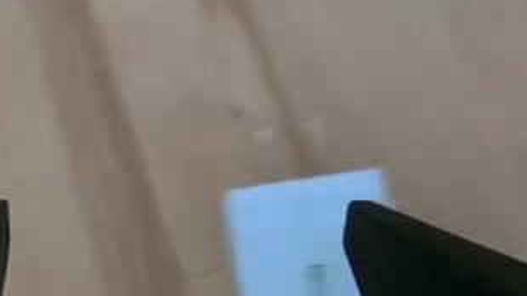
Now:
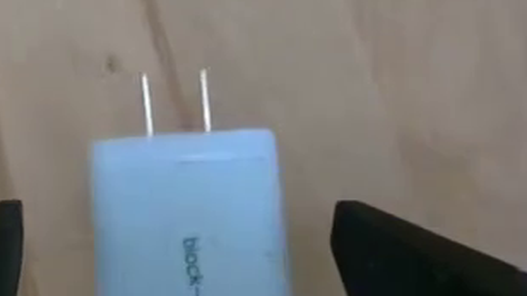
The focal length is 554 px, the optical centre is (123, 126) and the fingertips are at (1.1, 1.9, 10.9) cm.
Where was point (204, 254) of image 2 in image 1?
[330, 278]
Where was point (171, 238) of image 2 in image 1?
[298, 266]
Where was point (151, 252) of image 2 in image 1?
[282, 277]
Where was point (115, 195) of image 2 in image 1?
[247, 231]
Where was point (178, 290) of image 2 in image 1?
out of view
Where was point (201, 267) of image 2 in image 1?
[328, 289]
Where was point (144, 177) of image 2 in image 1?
[272, 218]
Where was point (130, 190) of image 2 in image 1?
[261, 230]
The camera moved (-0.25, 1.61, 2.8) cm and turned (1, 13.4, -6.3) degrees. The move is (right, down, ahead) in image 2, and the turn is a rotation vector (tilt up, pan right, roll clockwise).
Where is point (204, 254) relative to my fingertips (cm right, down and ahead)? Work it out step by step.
In image 1: (330, 278)
Lens distortion: small
Corrected for the turn = (330, 278) rotated by (-1, -13.4, 6.3) degrees = (176, 294)
Disparity in y = 294 − 254 = 40 px
Pixels from centre = 294 − 126 = 168 px
Depth = (focal length × move down − pixels from centre × move ahead) ÷ disparity = (554 × 1.61 − 168 × 2.8) ÷ 40 = (891.94 − 470.4) ÷ 40 = 421.54 ÷ 40 = 10.5 cm
Right of the camera = (x − centre x) × depth ÷ focal length = (204 − 123) × 10.5 ÷ 554 = 1.5 cm
Down from the camera = (y − centre y) × depth ÷ focal length = (254 − 126) × 10.5 ÷ 554 = 2.4 cm
Offset = (right, down, depth) − fingertips = (1.5, 2.4, 10.5) − (1.1, 1.9, 10.9) = (0.4, 0.5, -0.4) cm
Between the fingers? yes
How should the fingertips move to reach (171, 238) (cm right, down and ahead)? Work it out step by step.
In image 1: (298, 266)
Lens distortion: small
Corrected for the turn = (298, 266) rotated by (-1, -13.4, 6.3) degrees = (148, 281)
Disparity in y = 281 − 238 = 43 px
Pixels from centre = 281 − 126 = 155 px
Depth = (focal length × move down − pixels from centre × move ahead) ÷ disparity = (554 × 1.61 − 155 × 2.8) ÷ 43 = (891.94 − 434) ÷ 43 = 457.94 ÷ 43 = 10.6 cm
Right of the camera = (x − centre x) × depth ÷ focal length = (171 − 123) × 10.6 ÷ 554 = 0.9 cm
Down from the camera = (y − centre y) × depth ÷ focal length = (238 − 126) × 10.6 ÷ 554 = 2.1 cm
Offset = (right, down, depth) − fingertips = (0.9, 2.1, 10.6) − (1.1, 1.9, 10.9) = (-0.2, 0.2, -0.3) cm
Between the fingers? yes
